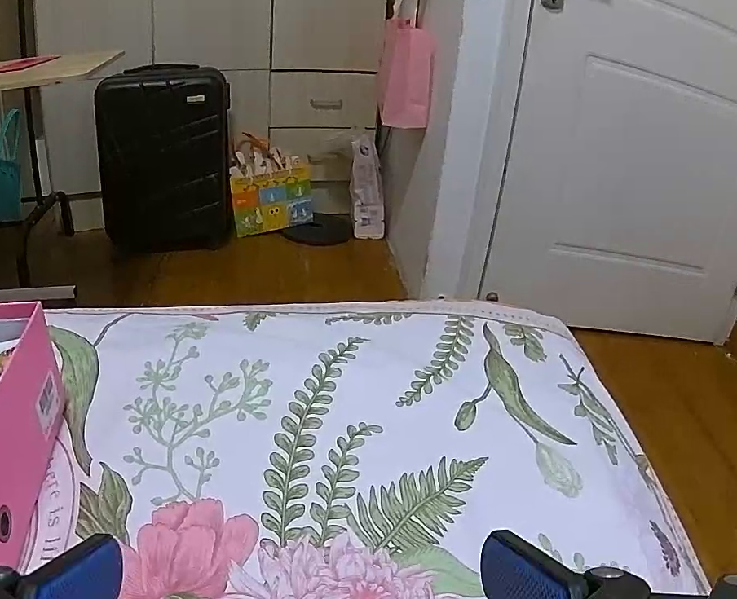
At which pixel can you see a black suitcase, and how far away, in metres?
[162,156], 1.596 metres

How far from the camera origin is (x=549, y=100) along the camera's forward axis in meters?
1.31

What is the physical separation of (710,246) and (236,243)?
1.39 metres

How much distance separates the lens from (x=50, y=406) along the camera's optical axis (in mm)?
437

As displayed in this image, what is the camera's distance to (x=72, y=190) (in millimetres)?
1757

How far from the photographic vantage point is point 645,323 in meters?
1.62

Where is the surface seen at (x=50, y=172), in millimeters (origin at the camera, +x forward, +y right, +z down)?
(1702, -972, -435)

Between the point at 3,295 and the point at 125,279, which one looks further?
the point at 125,279

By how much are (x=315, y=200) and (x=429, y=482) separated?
1.62 meters

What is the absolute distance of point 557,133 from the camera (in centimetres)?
134.7

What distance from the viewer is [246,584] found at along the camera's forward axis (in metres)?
0.35

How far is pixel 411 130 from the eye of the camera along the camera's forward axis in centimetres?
160.8

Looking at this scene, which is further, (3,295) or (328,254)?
(328,254)

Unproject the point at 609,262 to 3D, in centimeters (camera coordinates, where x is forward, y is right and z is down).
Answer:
(152.1, 63.4, -11.4)

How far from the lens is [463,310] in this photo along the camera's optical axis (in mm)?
698

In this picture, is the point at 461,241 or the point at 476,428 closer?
the point at 476,428

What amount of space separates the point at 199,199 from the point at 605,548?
1527 millimetres

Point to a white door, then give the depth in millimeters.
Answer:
(659, 107), 1318 millimeters

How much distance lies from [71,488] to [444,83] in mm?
1214
